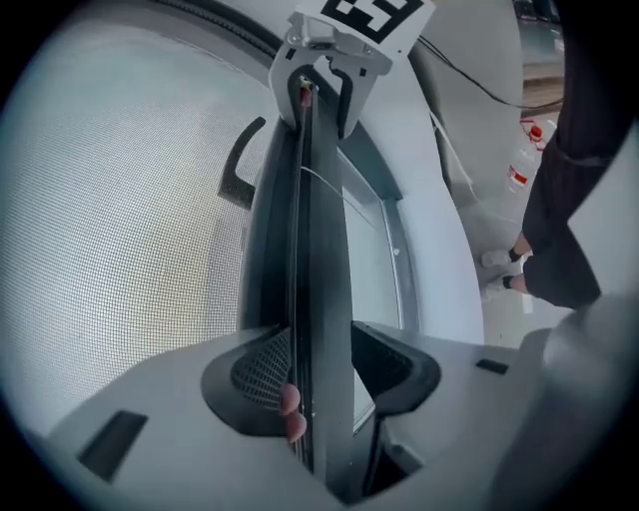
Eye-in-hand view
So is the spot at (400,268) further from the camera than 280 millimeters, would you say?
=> yes
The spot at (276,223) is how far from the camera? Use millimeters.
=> roughly 113 millimeters
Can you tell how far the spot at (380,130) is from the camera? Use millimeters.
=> roughly 453 millimeters
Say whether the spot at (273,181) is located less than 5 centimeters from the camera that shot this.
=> no
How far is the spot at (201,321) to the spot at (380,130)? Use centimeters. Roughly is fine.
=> roughly 72 centimeters
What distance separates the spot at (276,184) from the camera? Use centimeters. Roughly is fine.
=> roughly 12 centimeters
